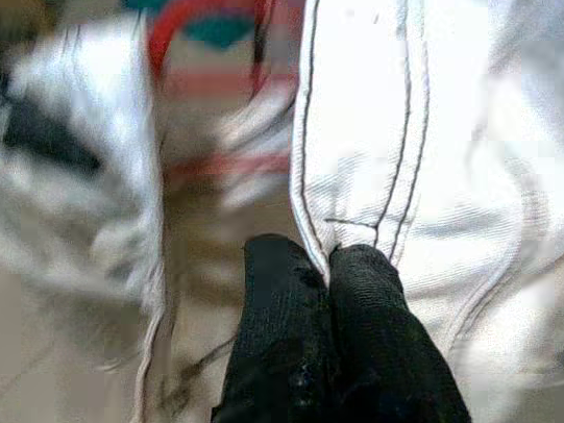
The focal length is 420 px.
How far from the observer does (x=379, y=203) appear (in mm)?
100

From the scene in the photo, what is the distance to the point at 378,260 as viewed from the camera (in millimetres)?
84

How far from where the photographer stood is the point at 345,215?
0.327 feet

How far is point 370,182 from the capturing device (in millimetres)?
99

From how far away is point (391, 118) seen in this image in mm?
98

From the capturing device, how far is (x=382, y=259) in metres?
0.085

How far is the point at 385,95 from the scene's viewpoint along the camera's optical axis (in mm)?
98

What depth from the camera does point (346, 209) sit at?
0.326 feet

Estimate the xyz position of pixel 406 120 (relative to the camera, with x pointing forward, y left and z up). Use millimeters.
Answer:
(99, -29, 22)

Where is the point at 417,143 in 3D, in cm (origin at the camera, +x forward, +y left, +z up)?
(10.0, -3.3, 1.6)

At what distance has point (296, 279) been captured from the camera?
0.075 m

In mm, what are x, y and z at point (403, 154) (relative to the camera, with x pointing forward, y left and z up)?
(99, -29, 13)
